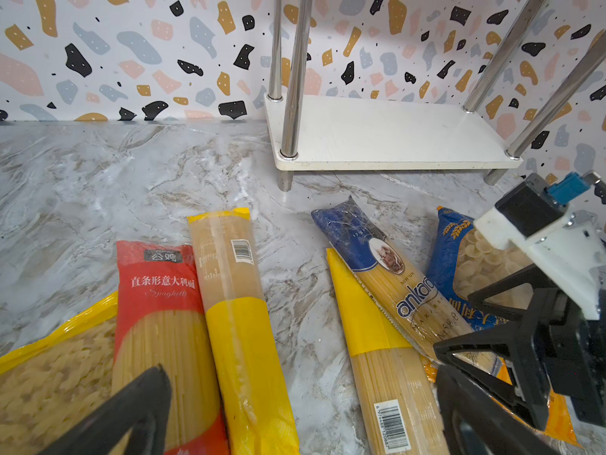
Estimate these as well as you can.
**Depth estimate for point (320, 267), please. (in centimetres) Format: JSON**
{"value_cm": 36.3}

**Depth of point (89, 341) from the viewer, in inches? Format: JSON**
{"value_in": 9.4}

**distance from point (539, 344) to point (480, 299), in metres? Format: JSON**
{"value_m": 0.119}

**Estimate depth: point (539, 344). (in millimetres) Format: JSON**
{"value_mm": 158}

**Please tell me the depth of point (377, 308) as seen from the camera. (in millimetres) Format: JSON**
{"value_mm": 306}

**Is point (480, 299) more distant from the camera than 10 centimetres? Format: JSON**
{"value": true}

